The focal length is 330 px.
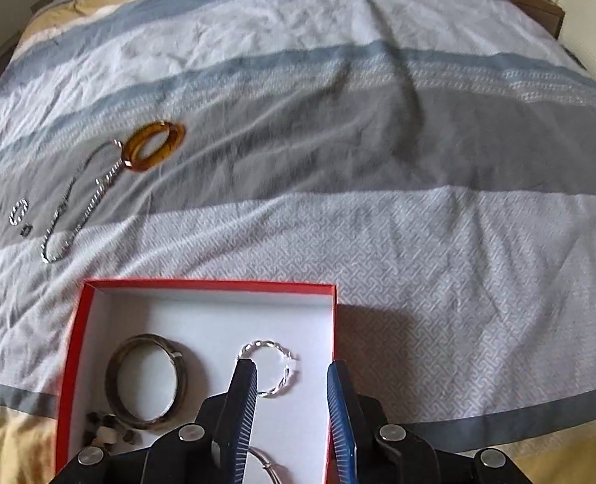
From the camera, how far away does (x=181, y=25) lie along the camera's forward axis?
56.0 cm

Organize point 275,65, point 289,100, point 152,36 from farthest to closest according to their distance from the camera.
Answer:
1. point 152,36
2. point 275,65
3. point 289,100

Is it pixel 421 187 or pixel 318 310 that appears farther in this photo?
pixel 421 187

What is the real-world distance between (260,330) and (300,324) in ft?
0.096

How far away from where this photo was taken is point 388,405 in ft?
0.642

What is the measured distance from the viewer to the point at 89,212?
32.1 cm

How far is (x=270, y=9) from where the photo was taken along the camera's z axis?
523 mm

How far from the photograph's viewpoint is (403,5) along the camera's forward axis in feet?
1.607

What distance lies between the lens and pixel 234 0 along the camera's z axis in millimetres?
593

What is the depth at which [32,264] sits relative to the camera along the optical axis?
299mm

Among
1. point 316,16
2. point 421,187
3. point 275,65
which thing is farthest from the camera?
point 316,16

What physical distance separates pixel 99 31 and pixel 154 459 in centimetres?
110.4

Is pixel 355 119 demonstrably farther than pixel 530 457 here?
Yes

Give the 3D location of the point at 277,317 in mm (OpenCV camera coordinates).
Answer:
(-15, 54, 236)

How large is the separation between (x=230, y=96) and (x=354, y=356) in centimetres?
32.2

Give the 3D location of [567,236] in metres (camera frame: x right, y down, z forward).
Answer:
(0.239, -0.014, 0.227)

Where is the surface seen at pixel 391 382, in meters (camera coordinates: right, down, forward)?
(0.063, 0.092, 0.202)

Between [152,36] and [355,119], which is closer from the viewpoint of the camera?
[355,119]

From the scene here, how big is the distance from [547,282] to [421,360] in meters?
0.127

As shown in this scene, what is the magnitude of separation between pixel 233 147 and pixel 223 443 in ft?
0.970

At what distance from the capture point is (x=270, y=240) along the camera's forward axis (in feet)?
0.874

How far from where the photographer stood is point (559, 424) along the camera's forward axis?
159 millimetres

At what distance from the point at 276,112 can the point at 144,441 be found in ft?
1.093
